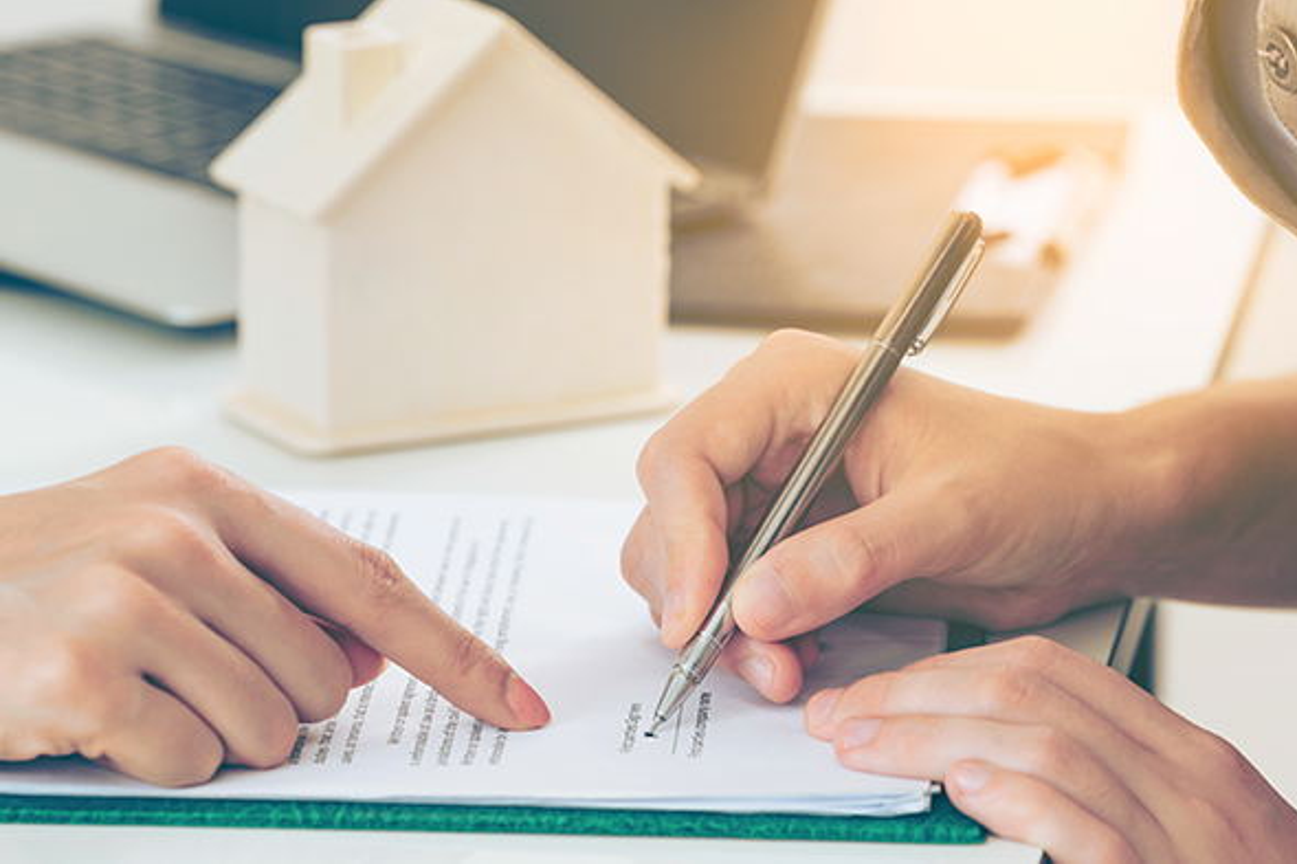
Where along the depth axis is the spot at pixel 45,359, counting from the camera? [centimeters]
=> 65.0 centimeters
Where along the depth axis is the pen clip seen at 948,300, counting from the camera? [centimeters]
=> 51.8 centimeters
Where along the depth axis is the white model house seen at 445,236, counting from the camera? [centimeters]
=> 59.3 centimeters
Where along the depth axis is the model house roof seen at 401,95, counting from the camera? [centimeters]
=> 58.6 centimeters
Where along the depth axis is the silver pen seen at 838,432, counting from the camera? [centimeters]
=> 50.0 centimeters
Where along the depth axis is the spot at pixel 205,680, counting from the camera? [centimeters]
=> 43.9 centimeters
